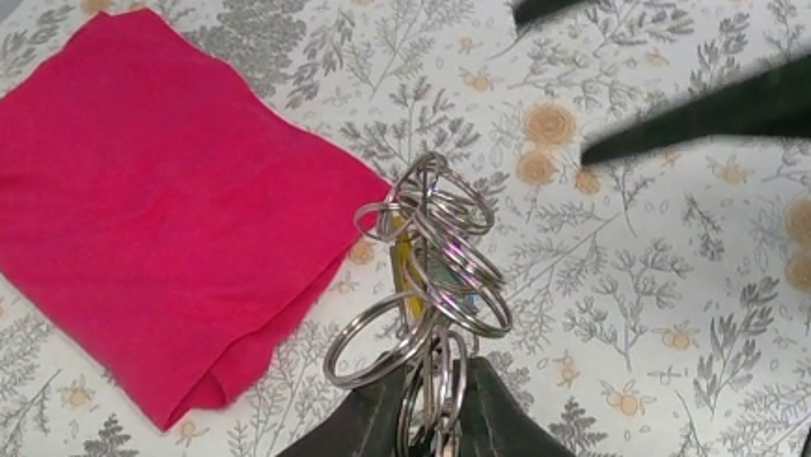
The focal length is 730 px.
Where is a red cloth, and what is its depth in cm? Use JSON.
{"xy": [170, 222], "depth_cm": 50.8}
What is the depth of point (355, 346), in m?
0.489
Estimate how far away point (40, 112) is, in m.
0.548
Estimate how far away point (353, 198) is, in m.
0.517
